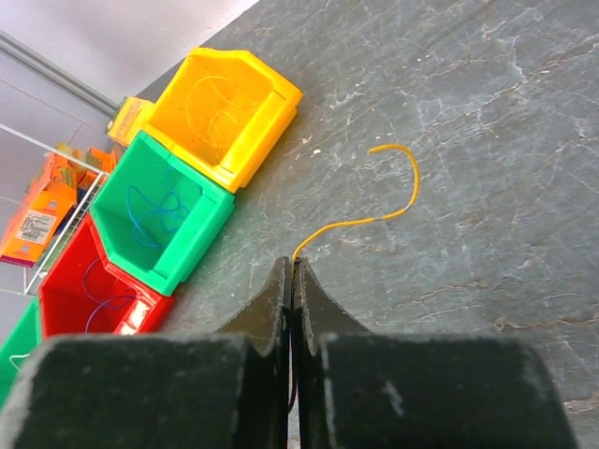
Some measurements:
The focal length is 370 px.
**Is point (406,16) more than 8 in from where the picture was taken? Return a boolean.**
True

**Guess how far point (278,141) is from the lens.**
38.9 cm.

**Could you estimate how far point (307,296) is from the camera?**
10.3 cm.

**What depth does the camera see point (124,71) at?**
78.4 cm.

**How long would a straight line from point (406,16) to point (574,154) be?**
21.4 cm.

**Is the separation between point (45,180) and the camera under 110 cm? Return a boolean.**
True

